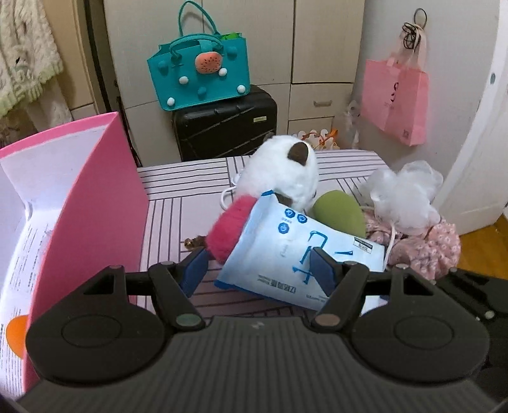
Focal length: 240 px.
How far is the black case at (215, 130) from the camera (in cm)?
81.1
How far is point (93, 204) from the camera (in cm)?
12.5
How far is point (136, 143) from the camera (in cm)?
91.2
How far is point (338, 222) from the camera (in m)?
0.194
